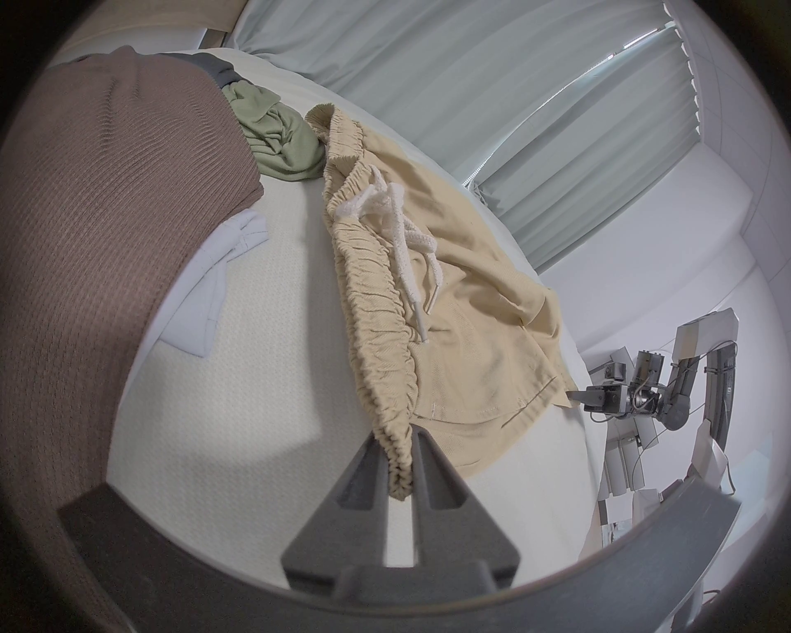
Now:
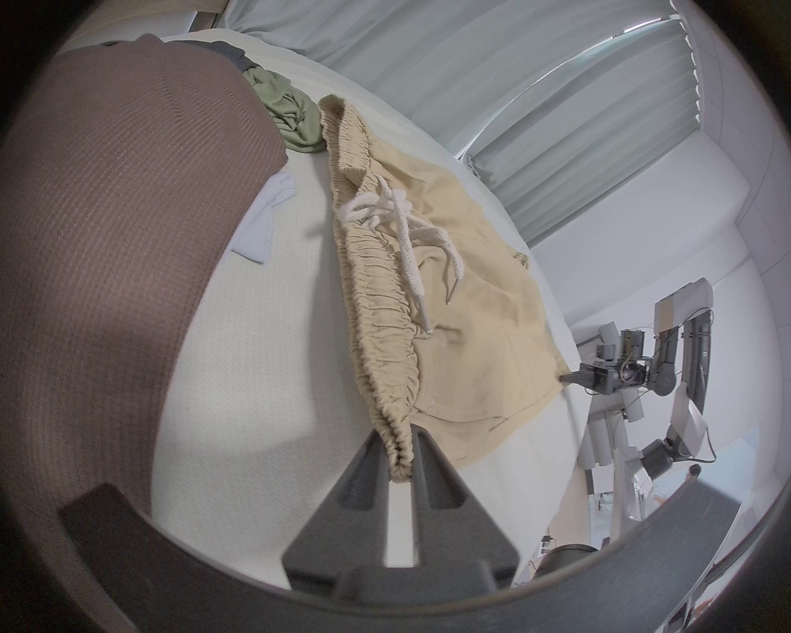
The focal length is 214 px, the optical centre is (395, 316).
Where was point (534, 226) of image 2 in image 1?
[541, 251]
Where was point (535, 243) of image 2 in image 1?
[542, 270]
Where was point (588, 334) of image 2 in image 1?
[600, 360]
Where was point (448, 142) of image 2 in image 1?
[454, 170]
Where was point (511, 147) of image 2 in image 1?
[518, 173]
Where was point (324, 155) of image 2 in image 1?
[316, 180]
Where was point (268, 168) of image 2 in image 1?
[220, 208]
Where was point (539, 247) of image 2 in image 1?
[546, 274]
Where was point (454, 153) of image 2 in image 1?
[460, 180]
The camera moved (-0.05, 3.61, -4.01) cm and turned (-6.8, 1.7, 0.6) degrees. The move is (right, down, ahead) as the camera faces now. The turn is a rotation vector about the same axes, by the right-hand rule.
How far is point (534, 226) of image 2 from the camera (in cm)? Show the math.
In image 1: (541, 251)
Lens distortion: too large to triangulate
Depth: about 165.8 cm
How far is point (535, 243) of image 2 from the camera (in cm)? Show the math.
In image 1: (542, 270)
Lens distortion: too large to triangulate
Depth: about 187.6 cm
